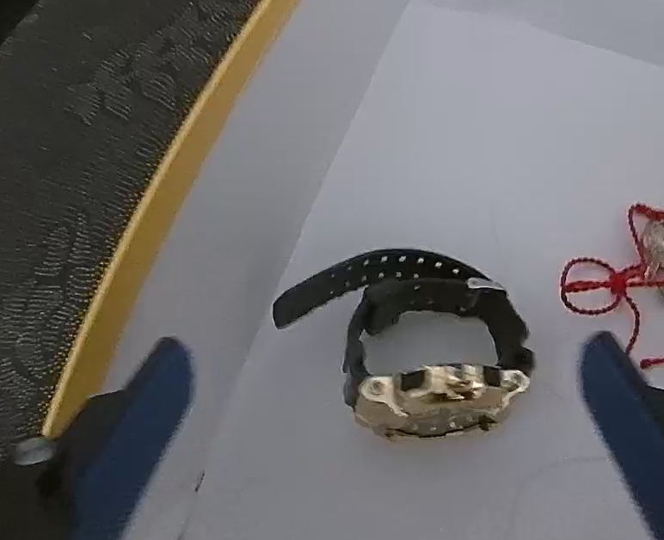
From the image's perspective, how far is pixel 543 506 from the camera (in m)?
0.178

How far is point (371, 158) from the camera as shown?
0.765 ft

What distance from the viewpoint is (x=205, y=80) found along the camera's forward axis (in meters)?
0.270

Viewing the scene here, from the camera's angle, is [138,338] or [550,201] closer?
[138,338]

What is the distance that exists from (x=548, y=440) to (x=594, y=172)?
120 mm

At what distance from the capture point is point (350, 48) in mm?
206

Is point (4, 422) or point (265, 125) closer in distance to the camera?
point (265, 125)

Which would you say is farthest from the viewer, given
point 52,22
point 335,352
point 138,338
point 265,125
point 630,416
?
point 52,22

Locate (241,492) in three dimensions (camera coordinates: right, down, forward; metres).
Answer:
(-0.037, 0.088, 0.194)

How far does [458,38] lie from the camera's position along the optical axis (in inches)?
9.77

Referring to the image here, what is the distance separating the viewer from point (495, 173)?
0.223 m

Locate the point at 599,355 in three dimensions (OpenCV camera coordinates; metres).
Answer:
(0.055, 0.019, 0.099)

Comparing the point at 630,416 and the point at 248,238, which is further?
the point at 248,238

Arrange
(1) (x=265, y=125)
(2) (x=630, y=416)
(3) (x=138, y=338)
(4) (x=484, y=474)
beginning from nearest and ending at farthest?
(2) (x=630, y=416)
(3) (x=138, y=338)
(1) (x=265, y=125)
(4) (x=484, y=474)

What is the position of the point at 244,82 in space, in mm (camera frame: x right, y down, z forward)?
(-25, -52, 140)

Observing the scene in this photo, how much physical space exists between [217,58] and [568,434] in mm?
257

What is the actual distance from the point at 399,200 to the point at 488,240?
42mm

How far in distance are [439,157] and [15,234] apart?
0.229 metres

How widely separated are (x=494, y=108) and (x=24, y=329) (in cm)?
25.8

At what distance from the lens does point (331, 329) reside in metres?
0.211

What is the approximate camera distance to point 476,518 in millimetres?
180

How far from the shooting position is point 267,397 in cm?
20.5

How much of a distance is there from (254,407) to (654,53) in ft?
0.846
